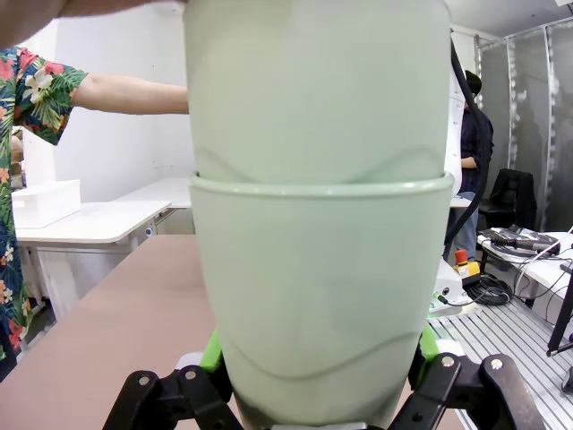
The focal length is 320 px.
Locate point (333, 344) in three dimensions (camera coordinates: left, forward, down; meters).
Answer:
(-0.011, 0.079, 0.031)

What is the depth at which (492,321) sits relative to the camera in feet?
2.312

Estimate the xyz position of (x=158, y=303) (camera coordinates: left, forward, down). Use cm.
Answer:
(24.1, 55.9, 15.2)

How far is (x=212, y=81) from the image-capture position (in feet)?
0.217

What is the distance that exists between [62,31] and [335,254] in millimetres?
2232

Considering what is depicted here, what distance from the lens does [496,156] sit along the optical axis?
10.360 ft

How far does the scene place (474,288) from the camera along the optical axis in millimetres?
852

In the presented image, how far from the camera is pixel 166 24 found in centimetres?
283.1

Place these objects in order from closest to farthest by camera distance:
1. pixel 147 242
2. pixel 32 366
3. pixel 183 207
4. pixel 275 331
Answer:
pixel 275 331 < pixel 32 366 < pixel 147 242 < pixel 183 207

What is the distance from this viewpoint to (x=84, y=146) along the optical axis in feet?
6.077

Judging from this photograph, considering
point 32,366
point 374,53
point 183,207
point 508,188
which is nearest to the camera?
point 374,53

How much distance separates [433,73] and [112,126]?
8.745ft

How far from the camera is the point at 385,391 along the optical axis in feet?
0.301

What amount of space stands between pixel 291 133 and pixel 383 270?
0.037m

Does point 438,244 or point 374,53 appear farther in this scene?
point 438,244

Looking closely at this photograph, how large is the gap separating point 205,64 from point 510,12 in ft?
12.243

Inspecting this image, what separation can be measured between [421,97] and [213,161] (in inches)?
1.94

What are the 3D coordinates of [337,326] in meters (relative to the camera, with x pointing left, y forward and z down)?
(-0.012, 0.077, 0.026)

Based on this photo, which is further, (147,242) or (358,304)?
(147,242)

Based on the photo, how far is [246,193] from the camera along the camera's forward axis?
0.223 feet

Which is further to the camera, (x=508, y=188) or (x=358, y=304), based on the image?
(x=508, y=188)

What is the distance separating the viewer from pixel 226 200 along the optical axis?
7.0 centimetres

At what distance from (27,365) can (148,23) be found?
10.662 ft
